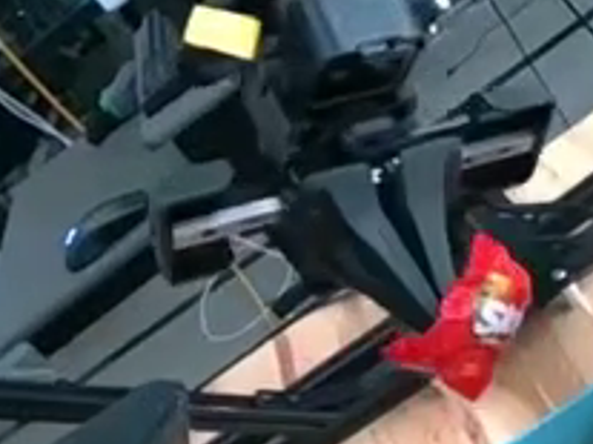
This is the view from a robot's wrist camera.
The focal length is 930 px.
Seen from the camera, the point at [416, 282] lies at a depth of 14.2 in.
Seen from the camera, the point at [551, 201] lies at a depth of 27.1 in.
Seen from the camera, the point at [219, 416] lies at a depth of 25.4 in.
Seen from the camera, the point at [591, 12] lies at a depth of 108.9 in.
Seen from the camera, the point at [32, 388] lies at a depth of 24.9 in.
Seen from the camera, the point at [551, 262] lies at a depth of 24.6 in.
